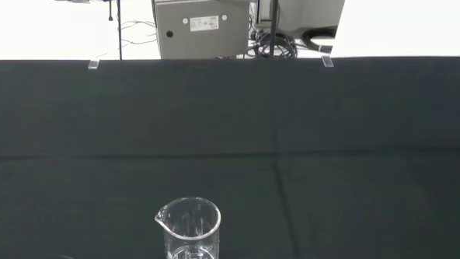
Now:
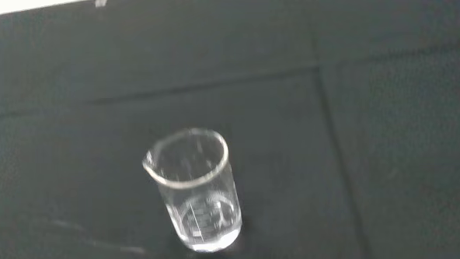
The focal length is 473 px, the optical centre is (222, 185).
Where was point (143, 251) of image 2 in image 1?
out of view
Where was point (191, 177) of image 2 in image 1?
[189, 232]
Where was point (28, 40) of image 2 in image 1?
[28, 95]
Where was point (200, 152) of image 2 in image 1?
[198, 213]
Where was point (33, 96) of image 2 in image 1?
[37, 147]
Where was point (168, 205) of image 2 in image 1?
[168, 251]
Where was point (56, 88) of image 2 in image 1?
[58, 142]
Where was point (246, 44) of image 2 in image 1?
[219, 127]
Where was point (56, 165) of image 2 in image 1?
[62, 210]
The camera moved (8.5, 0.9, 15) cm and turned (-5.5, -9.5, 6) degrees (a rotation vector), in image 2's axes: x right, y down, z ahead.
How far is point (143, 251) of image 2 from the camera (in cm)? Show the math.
In image 1: out of view, so can't triangulate
Depth by eye ≈ 45.3 cm
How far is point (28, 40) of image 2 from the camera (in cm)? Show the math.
In image 1: (28, 95)
Lens distortion: small
Corrected for the turn = (28, 95) rotated by (5.5, 9.5, -6) degrees = (101, 69)
Parallax in x = 101 - 28 = 73 px
Pixels from centre = 101 - 222 = -121 px
Depth = (focal length * move right - pixels from centre * move ahead) / parallax = (473 * 8.5 - (-121) * 15) / 73 = (4020.5 - (-1815)) / 73 = 5835.5 / 73 = 79.9 cm
